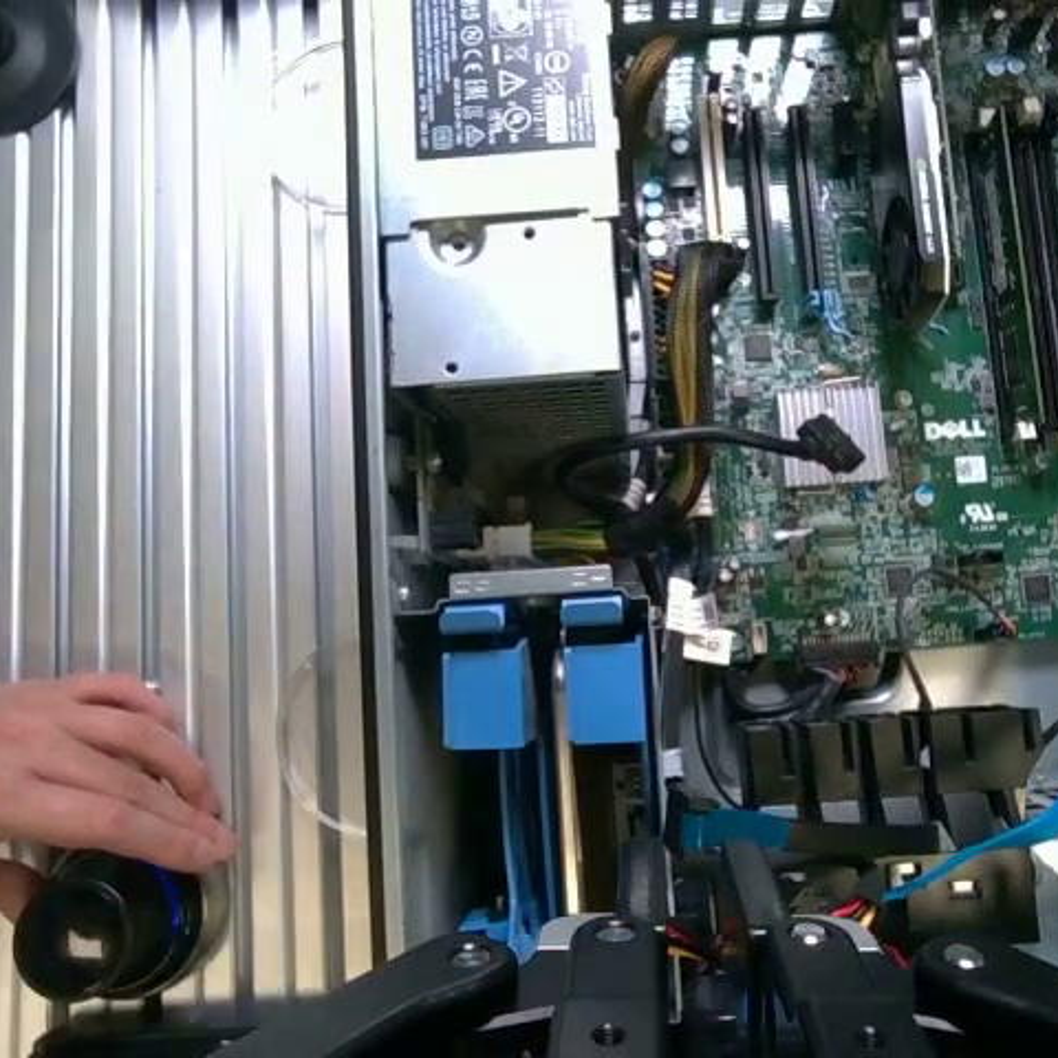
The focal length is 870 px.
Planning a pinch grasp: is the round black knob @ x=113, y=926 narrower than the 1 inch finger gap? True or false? false
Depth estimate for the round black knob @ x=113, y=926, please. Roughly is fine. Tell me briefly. Roughly 13 inches.
